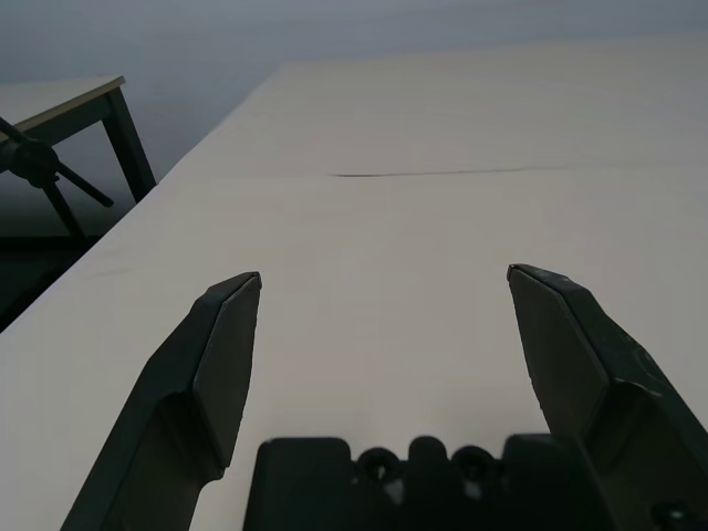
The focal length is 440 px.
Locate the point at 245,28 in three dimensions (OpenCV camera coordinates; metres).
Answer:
(-0.233, -0.510, 0.923)

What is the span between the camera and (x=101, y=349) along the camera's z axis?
24.6cm

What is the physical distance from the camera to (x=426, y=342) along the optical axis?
0.758 ft

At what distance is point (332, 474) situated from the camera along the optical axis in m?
0.061

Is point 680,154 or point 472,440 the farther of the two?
point 680,154

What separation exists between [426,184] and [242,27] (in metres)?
0.757

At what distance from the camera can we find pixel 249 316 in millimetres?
114

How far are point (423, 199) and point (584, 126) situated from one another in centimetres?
23.0

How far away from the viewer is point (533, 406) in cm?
19.3

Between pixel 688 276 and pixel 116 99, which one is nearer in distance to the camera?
pixel 688 276

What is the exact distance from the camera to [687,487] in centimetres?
6.4

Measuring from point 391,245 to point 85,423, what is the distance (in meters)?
0.206

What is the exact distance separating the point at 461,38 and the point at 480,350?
78.4 cm

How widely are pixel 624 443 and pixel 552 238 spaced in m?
0.247

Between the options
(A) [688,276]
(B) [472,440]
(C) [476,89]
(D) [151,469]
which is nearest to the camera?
(D) [151,469]

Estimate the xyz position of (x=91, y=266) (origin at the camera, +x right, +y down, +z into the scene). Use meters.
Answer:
(-0.195, -0.001, 0.320)

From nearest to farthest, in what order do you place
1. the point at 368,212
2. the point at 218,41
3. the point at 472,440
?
the point at 472,440 < the point at 368,212 < the point at 218,41

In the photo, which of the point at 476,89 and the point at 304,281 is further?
the point at 476,89

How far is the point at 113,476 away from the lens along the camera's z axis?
6.3 centimetres

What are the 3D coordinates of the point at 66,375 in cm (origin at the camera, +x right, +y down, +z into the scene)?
(-15.4, 5.8, 23.1)

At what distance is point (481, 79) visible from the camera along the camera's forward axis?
2.151 feet

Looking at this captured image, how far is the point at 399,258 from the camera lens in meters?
0.297

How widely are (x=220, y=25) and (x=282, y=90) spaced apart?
35.2 centimetres
